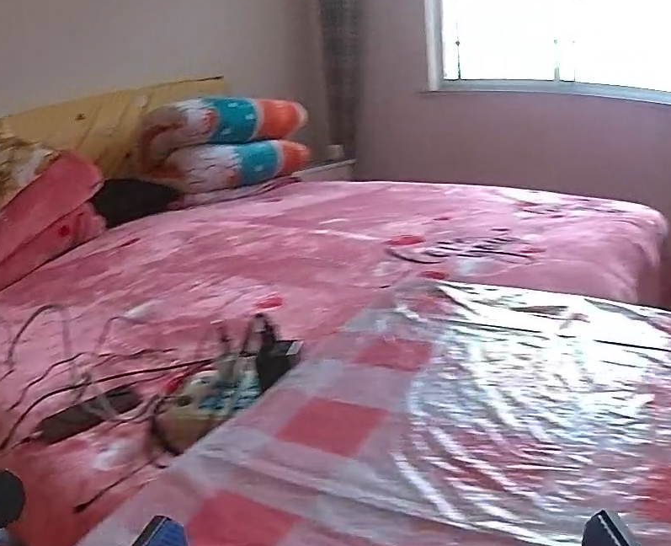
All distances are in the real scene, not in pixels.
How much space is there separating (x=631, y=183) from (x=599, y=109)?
0.404m

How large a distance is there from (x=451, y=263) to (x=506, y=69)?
7.145 feet

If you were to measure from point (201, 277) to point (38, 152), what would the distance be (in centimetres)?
85.9

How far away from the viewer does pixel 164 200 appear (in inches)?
77.62

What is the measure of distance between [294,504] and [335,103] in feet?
9.928

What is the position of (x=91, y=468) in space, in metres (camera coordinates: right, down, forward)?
(-0.250, 0.181, 0.452)

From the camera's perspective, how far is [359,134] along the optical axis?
3.134 metres

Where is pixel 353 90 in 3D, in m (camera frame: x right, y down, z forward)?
(0.085, -1.113, 3.023)

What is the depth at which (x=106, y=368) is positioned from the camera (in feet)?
2.275

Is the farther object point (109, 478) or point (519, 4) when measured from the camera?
point (519, 4)

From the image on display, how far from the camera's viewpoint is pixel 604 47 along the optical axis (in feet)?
7.379

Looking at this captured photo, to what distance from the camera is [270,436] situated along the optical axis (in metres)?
0.322

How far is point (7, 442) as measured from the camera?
0.536 m

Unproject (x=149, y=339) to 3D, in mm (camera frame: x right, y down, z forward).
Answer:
(-295, 95, 781)

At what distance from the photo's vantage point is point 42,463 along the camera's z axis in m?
0.480

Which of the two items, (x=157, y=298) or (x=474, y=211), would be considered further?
(x=474, y=211)

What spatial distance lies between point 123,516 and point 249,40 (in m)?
2.920

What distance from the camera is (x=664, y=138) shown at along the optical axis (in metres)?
2.113

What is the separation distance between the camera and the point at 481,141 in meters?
2.706

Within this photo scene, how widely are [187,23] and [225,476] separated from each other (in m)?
2.668

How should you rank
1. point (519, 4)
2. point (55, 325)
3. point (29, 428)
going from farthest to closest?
point (519, 4)
point (55, 325)
point (29, 428)

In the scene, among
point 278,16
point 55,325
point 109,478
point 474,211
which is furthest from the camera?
point 278,16
